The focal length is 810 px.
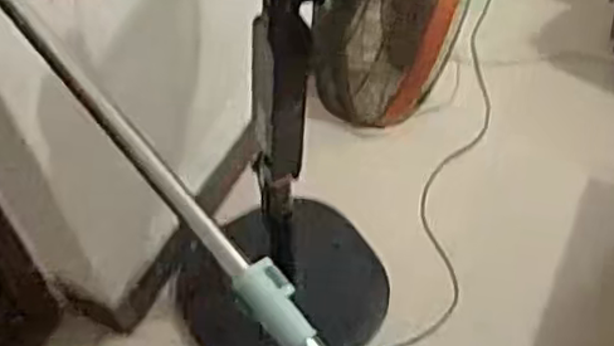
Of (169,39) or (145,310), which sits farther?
(145,310)

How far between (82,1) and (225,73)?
650 millimetres

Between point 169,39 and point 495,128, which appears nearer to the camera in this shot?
point 169,39

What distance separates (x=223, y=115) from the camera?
1888 mm

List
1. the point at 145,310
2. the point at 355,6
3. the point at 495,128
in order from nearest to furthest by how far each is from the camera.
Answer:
the point at 355,6 → the point at 145,310 → the point at 495,128

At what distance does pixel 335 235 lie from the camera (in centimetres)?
174.5

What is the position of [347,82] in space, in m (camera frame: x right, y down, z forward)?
(0.060, -0.132, 1.172)

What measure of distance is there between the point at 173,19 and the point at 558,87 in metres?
1.17

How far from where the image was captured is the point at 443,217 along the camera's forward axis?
2226mm

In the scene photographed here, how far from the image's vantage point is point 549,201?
87.55 inches

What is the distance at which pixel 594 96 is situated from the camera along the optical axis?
7.128 ft

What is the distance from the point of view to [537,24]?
2.38 m

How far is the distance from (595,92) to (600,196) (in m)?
0.38

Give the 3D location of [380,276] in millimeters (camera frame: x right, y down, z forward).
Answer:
(165, 229, 1800)

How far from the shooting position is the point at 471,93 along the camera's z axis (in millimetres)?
2185

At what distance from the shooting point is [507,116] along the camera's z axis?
7.195 feet

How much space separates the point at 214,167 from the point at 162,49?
50.1 cm

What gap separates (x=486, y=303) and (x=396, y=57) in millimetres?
1282

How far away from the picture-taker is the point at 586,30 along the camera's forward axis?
7.914ft

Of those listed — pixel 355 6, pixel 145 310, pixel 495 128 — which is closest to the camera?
pixel 355 6

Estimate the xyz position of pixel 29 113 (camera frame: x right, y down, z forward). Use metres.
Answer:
(-0.392, -0.087, 1.236)

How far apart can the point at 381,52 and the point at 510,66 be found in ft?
3.78
